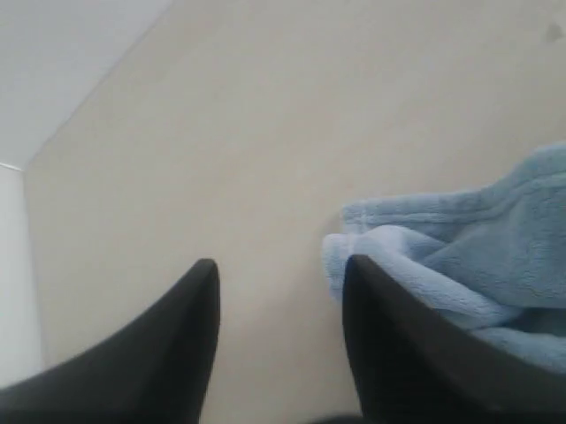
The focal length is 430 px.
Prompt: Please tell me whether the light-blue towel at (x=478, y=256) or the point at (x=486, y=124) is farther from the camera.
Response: The point at (x=486, y=124).

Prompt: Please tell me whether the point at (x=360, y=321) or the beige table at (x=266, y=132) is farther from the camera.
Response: The beige table at (x=266, y=132).

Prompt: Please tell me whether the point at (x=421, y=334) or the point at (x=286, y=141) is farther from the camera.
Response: The point at (x=286, y=141).

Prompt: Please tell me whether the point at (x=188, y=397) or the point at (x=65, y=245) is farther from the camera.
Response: The point at (x=65, y=245).

